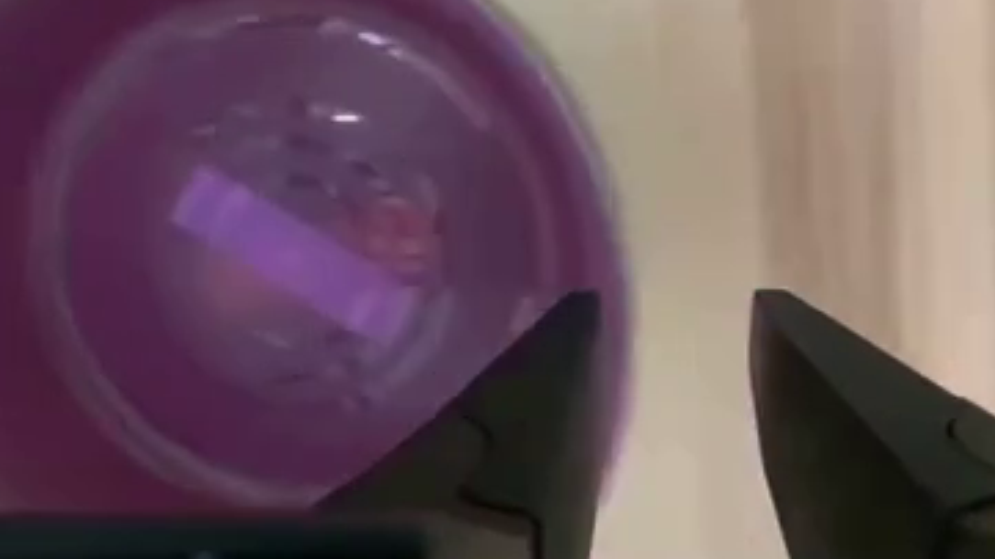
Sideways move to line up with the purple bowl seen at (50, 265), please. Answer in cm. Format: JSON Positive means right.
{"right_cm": -11.0}

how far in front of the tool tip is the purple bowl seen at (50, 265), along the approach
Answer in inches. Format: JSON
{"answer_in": 1.9}

